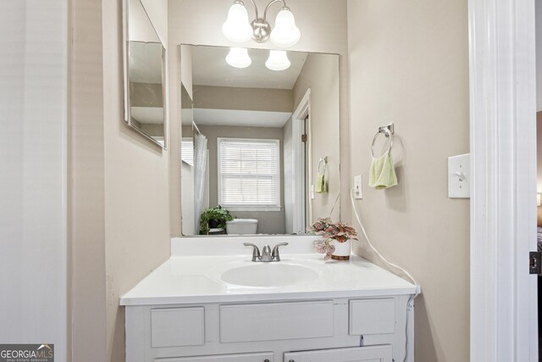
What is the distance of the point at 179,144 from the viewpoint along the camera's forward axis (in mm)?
1495

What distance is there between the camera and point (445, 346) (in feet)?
2.87

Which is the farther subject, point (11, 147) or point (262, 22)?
point (262, 22)

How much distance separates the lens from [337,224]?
1.39 m

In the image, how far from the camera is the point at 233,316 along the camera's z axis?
92 cm

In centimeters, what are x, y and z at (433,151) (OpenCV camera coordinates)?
(53, -10, 92)

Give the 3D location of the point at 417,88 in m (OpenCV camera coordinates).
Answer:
(0.51, -0.32, 0.99)

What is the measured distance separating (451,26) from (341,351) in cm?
108

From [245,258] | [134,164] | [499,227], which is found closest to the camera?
[499,227]

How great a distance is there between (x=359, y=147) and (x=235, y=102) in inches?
27.7

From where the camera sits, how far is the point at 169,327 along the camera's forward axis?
0.90 m

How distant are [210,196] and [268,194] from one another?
0.31 m

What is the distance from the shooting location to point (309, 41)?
159cm

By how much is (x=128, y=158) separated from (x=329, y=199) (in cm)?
104

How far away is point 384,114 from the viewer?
47.9 inches

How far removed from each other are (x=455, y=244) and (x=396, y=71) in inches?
26.7

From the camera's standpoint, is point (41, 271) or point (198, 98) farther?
point (198, 98)

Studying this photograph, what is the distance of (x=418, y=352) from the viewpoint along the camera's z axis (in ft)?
3.25

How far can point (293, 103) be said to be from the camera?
159 cm

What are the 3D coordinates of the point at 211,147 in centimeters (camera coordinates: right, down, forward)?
(-32, -18, 152)

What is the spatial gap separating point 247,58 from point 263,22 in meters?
0.19

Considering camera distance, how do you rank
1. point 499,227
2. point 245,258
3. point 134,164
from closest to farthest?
point 499,227 < point 134,164 < point 245,258

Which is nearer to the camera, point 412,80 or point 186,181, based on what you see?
point 412,80
